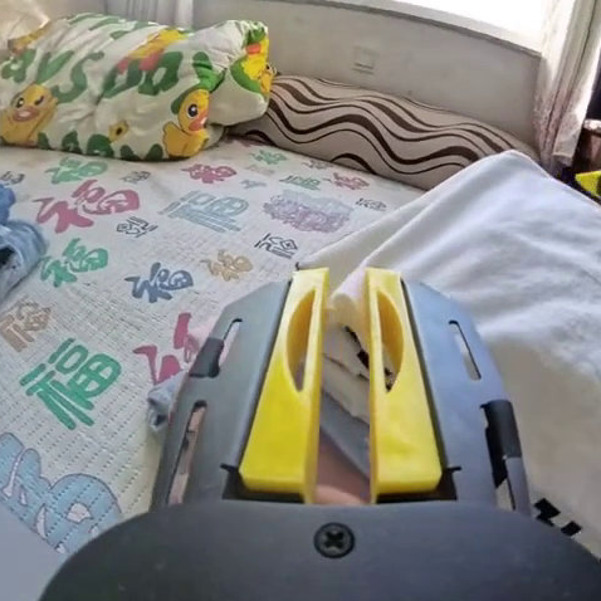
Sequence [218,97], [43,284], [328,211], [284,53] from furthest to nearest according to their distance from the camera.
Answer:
[284,53] → [218,97] → [328,211] → [43,284]

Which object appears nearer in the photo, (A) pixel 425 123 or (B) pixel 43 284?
(B) pixel 43 284

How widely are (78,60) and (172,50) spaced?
0.331 meters

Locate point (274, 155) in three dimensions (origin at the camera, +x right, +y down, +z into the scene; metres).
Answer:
(-0.083, -0.423, 0.980)

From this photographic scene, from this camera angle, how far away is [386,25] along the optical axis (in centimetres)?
99.6

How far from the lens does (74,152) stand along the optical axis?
0.806 meters

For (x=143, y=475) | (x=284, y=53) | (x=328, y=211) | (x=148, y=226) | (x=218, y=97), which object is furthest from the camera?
(x=284, y=53)

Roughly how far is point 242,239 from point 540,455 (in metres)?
0.511

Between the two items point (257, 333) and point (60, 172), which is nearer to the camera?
point (257, 333)

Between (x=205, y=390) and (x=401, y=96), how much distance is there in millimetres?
1318

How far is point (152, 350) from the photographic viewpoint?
372mm

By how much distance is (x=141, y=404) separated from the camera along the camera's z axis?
319 mm

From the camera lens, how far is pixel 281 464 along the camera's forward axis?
67mm

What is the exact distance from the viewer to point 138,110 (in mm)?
776

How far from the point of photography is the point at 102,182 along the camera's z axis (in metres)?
0.681

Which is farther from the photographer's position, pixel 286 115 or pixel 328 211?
pixel 286 115

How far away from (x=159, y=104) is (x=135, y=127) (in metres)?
0.083

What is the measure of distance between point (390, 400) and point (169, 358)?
13.18 inches

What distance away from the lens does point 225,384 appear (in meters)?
0.083

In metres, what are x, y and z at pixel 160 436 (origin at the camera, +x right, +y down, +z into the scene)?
(-0.128, 0.123, 0.296)

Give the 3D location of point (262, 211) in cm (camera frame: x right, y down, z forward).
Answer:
(-7.5, -16.8, 65.8)

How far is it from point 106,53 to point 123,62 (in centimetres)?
9.2

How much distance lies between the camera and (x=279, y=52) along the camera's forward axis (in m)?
1.177
